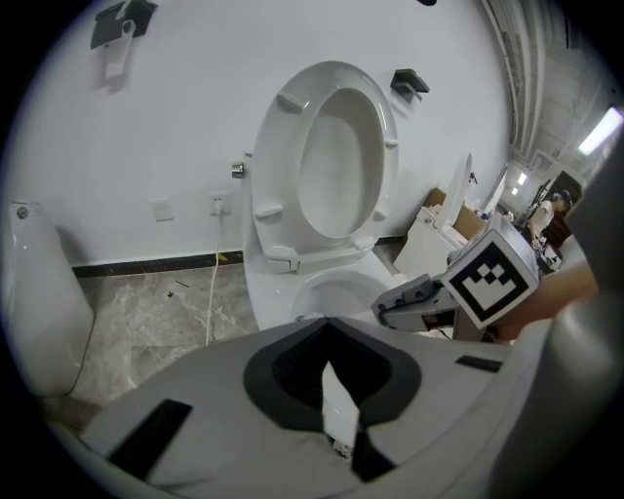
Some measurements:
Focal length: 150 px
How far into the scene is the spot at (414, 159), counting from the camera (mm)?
About 776 millimetres
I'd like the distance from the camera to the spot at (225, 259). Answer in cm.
About 66.5 centimetres
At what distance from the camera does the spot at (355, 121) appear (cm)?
About 26.5 centimetres
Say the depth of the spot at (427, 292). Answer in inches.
About 6.3 inches
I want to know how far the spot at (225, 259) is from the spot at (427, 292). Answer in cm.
About 80.6 centimetres
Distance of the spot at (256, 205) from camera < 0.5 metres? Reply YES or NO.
YES
